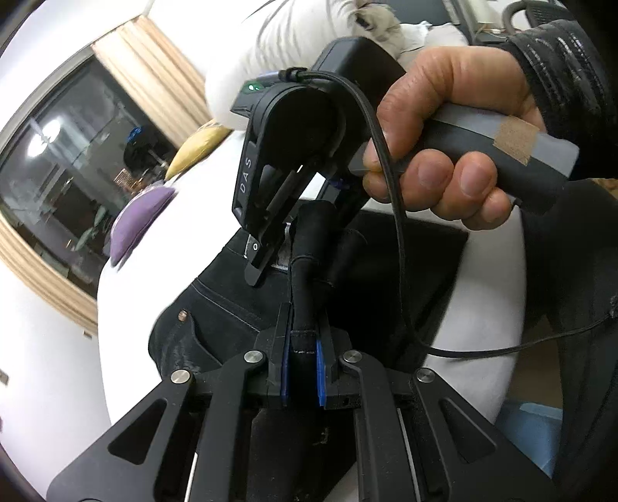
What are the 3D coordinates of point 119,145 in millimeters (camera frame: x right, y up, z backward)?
(-2564, 1519, -2349)

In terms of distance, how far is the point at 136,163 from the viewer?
2.409 m

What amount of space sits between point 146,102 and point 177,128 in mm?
667

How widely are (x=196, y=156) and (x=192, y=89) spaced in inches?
105.83

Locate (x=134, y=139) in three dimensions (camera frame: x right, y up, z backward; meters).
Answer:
(-2.121, 1.448, -2.208)

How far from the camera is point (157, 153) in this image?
251.7 cm

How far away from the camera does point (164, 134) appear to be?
104.43 inches

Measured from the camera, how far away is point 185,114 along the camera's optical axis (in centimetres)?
277.7

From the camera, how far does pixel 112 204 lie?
98.19 inches

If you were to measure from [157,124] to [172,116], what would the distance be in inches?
10.02

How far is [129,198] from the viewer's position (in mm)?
2672

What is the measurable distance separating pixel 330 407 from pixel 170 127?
3.721 metres

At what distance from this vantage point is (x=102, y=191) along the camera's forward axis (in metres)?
2.340

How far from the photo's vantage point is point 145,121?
245.1 cm

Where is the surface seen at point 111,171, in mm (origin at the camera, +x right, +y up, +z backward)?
(-2642, 1149, -2380)

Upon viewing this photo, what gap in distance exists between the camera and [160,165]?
8.703ft
